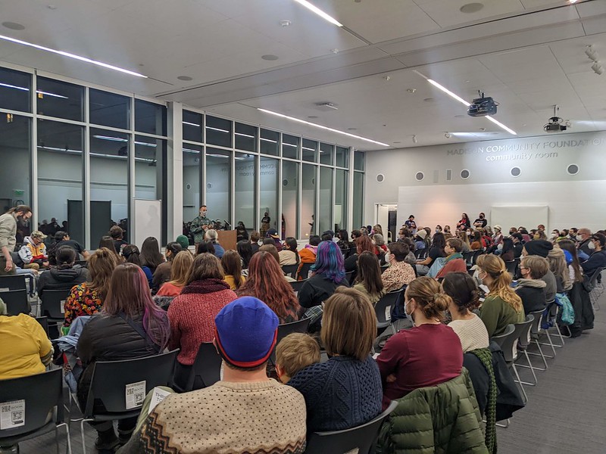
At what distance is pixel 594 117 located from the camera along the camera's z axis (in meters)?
11.8

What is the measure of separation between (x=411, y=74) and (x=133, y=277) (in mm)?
7253

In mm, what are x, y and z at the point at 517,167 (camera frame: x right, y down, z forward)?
(7632, -2113, 15219)

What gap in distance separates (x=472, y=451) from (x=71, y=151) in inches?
373

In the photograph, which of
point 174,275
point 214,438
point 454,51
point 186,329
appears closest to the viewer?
point 214,438

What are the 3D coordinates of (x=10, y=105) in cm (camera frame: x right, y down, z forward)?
(-547, -227, 801)

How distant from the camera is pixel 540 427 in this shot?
3279 mm

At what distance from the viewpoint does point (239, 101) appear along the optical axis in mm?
10414

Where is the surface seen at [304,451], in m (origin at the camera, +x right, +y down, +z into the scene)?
(0.01, 0.76, 1.45)

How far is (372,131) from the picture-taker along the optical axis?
46.0ft

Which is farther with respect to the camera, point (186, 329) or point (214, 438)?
point (186, 329)

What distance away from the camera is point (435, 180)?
667 inches

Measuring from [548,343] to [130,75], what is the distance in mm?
8444

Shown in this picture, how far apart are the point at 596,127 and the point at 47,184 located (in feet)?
49.4

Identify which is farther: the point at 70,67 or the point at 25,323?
the point at 70,67

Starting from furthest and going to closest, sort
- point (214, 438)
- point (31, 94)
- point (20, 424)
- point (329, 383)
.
point (31, 94)
point (20, 424)
point (329, 383)
point (214, 438)

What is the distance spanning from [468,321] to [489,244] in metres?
9.49

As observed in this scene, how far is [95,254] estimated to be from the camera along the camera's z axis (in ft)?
10.3

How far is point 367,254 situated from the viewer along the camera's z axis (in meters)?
3.94

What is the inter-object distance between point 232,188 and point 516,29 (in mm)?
8549

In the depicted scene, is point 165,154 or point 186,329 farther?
point 165,154

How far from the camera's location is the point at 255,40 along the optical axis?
260 inches

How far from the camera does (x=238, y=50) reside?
277 inches
